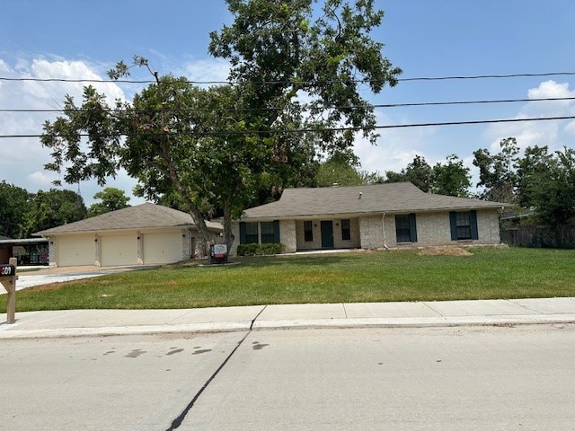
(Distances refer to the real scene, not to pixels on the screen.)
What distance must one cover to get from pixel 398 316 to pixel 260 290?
15.6 feet

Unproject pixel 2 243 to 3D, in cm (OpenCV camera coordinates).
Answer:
(-2537, 252, 4097)

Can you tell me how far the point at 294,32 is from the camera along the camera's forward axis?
79.0ft

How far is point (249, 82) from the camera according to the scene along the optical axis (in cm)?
2325

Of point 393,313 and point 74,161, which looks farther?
point 74,161

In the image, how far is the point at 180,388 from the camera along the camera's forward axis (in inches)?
208

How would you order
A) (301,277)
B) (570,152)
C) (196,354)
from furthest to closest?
(570,152) > (301,277) > (196,354)

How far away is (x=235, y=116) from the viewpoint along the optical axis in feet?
74.0

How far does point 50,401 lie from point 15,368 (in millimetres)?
2000

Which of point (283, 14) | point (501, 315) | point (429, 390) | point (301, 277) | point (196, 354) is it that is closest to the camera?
point (429, 390)

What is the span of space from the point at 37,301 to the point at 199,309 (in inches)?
208

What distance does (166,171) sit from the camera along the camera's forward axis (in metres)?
25.4

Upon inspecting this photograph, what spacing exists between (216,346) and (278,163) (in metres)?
17.4

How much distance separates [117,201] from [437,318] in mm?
61888

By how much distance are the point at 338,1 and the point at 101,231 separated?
21448 millimetres

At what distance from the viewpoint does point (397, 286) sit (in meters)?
12.4

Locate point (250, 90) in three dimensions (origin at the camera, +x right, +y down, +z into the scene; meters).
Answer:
(-1.87, -6.28, 23.09)

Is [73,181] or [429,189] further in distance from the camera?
[429,189]

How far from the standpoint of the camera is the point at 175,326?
8875 mm

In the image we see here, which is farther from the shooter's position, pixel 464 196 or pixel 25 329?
pixel 464 196

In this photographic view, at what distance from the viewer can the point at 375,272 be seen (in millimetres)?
16156

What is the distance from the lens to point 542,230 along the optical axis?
110 ft

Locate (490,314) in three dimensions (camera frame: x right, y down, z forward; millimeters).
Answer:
(3931, 1918, 8898)
